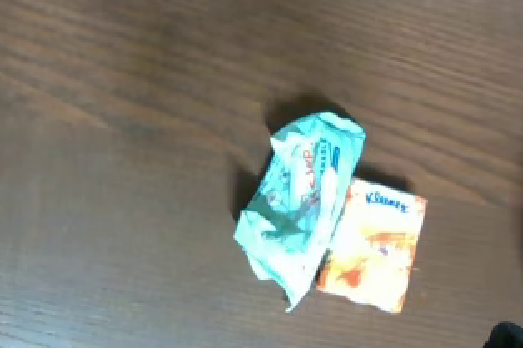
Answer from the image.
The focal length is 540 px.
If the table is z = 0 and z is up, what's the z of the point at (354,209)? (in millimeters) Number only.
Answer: 30
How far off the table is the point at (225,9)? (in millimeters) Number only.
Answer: 0
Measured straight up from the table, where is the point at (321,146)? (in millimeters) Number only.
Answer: 41
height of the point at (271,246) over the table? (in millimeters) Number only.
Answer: 43
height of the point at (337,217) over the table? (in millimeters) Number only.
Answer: 30
